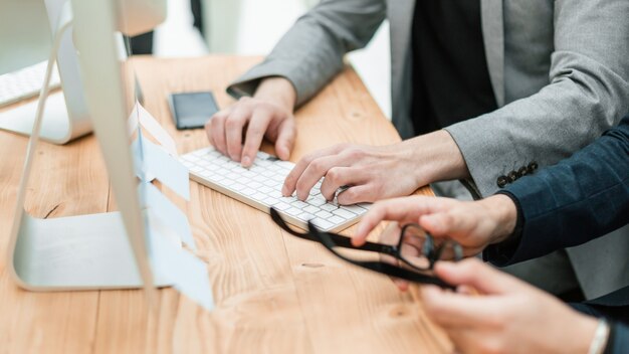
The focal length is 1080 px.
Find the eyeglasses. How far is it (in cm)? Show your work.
Location: (403, 251)
Opposite edges: (274, 221), (459, 259)
Size in pixels = √((459 - 274)² + (259 - 221)²) = 189 px
Actual size ≈ 17.4 cm
Depth = focal length × actual size / size in pixels = 1080 × 17.4 / 189 = 99.4 cm
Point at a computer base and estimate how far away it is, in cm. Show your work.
Location: (75, 254)
Opposite edges: (9, 250), (170, 285)
Size in pixels = √((170 - 9)² + (285 - 250)²) = 165 px
Actual size ≈ 15.9 cm
Depth = focal length × actual size / size in pixels = 1080 × 15.9 / 165 = 104.1 cm
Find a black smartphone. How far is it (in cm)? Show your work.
Location: (192, 109)
Opposite edges: (171, 113), (216, 105)
Size in pixels = √((216 - 171)² + (113 - 105)²) = 46 px
Actual size ≈ 6.0 cm
Depth = focal length × actual size / size in pixels = 1080 × 6.0 / 46 = 140.9 cm
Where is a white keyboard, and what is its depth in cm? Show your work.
Location: (269, 189)
Opposite edges: (181, 157), (356, 221)
Size in pixels = √((356 - 181)² + (221 - 157)²) = 186 px
Actual size ≈ 20.5 cm
Depth = focal length × actual size / size in pixels = 1080 × 20.5 / 186 = 119.0 cm
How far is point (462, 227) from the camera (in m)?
1.03
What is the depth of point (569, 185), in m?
1.12
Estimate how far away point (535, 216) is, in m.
1.10
